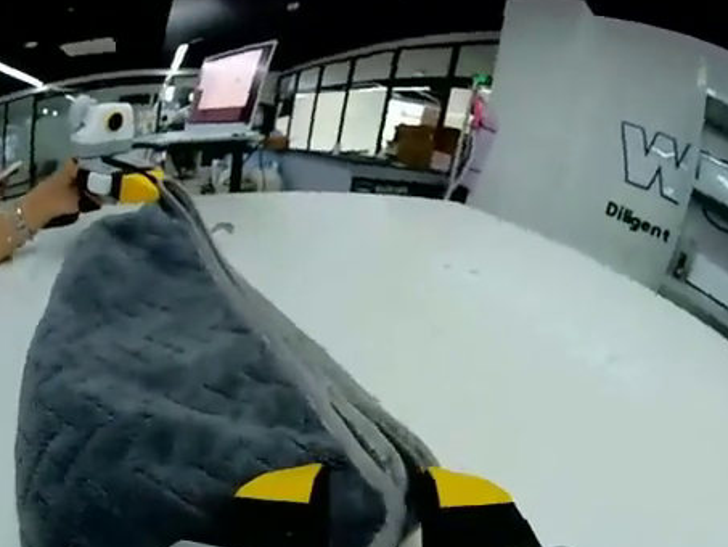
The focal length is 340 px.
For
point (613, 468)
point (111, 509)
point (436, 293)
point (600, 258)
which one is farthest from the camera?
point (600, 258)

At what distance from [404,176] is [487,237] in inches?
74.57

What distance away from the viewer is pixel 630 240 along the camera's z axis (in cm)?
183.7

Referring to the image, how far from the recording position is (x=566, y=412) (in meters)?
0.189

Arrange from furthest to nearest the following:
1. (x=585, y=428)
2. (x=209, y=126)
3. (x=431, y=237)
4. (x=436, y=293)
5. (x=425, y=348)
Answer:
(x=209, y=126), (x=431, y=237), (x=436, y=293), (x=425, y=348), (x=585, y=428)

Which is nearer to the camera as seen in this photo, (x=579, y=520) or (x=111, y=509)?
(x=111, y=509)

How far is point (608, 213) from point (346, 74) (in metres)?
4.262

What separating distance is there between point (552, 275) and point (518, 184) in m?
2.185

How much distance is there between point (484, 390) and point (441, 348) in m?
0.050

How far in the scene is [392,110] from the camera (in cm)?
406.2

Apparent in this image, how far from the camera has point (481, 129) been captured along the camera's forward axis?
2345 millimetres

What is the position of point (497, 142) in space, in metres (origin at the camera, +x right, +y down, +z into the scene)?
(1.039, -1.063, 2.416)

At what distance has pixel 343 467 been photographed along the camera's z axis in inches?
4.25

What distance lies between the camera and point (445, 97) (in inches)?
134.72

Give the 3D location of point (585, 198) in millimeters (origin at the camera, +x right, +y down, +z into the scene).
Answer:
(1591, -592, 2053)

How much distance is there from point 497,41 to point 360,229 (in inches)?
139.06

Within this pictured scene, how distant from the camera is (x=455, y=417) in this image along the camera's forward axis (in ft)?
0.582

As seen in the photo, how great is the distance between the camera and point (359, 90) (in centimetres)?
449.0

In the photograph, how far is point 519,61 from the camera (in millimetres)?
2131

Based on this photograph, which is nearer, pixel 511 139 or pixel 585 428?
pixel 585 428

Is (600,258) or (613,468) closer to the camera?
(613,468)

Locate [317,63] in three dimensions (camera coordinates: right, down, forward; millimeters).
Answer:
(-791, -3641, 5020)

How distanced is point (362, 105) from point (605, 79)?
133.87 inches
